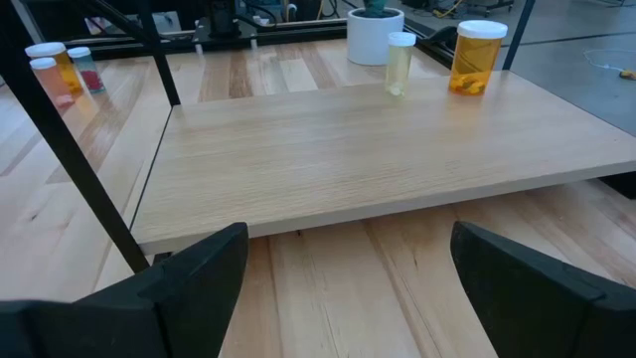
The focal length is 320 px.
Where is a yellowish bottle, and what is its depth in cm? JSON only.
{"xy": [400, 39], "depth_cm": 32.6}
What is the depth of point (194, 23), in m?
0.716
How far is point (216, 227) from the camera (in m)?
0.219
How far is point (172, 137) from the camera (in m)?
0.305
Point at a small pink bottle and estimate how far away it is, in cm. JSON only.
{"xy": [43, 65], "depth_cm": 43.1}
